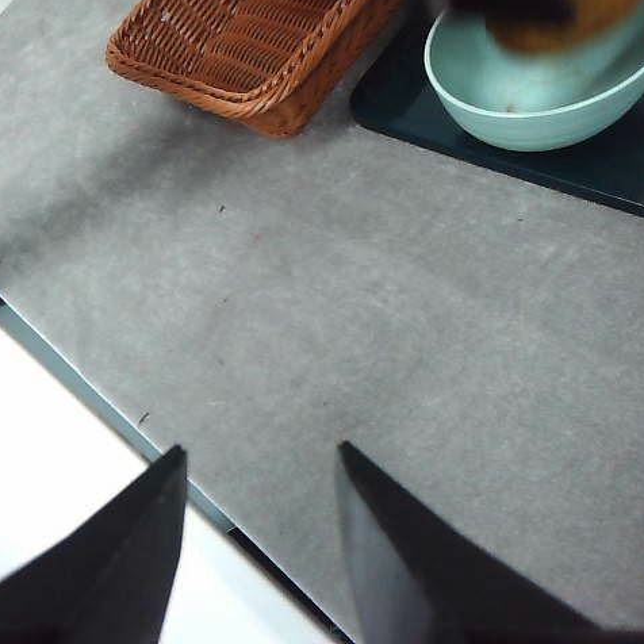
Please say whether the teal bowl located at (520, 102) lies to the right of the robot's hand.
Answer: Yes.
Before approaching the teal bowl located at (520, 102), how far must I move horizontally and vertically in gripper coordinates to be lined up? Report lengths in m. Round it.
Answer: 0.16 m to the right, 0.06 m up.
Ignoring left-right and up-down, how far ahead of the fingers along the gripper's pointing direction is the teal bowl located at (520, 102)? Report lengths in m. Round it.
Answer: 0.28 m.
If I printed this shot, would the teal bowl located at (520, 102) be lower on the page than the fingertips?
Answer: No.
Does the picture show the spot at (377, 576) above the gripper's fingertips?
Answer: No.
